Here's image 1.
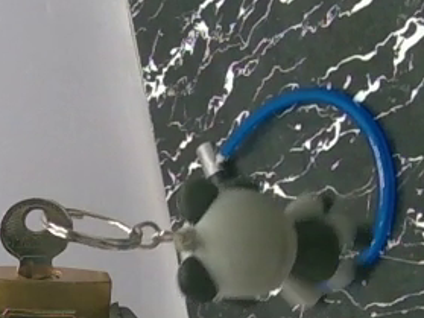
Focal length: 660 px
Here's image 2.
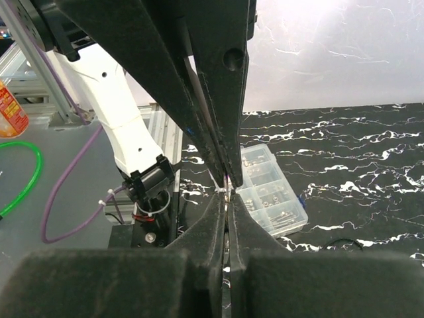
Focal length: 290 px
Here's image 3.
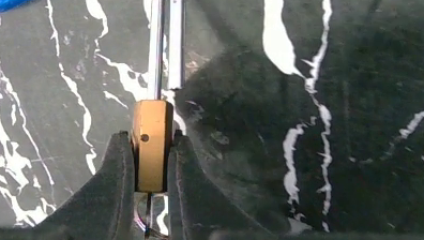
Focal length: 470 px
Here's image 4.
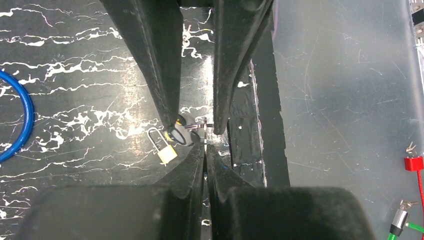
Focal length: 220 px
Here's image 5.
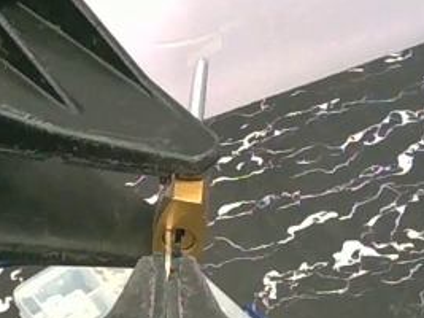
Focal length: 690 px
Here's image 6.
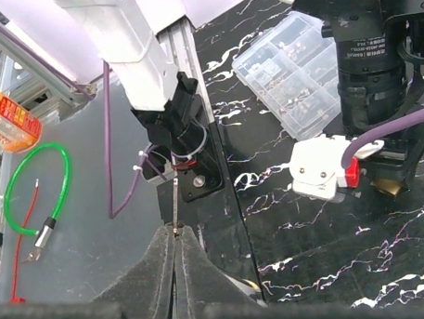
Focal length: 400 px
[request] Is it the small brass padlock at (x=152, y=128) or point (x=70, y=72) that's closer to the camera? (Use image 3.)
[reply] small brass padlock at (x=152, y=128)
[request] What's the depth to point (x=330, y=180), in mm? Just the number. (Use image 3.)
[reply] 143
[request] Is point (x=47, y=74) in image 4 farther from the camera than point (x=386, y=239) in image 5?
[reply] No.
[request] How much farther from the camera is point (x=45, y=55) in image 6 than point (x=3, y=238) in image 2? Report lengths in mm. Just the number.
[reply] 254
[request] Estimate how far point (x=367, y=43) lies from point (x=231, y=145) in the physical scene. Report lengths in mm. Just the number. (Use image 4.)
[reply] 415
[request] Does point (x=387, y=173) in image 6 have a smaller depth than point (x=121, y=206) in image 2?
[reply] Yes.
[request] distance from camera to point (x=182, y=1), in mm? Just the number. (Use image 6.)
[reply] 813
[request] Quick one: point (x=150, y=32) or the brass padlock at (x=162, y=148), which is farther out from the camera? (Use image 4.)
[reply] brass padlock at (x=162, y=148)
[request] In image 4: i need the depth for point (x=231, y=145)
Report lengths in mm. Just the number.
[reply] 445
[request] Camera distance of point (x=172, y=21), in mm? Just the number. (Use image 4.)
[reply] 127
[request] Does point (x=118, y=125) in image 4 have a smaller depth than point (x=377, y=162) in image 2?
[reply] Yes.
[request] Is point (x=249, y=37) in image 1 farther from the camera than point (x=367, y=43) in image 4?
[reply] Yes.
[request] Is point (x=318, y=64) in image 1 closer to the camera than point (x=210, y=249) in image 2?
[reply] No.
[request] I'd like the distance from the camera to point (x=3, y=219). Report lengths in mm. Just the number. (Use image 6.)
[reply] 811
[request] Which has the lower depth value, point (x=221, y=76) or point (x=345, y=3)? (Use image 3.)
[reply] point (x=345, y=3)
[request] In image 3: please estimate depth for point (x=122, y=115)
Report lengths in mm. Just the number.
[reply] 177
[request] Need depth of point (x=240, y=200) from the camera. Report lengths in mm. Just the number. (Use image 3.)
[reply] 164
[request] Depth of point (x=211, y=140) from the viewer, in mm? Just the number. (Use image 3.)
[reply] 160
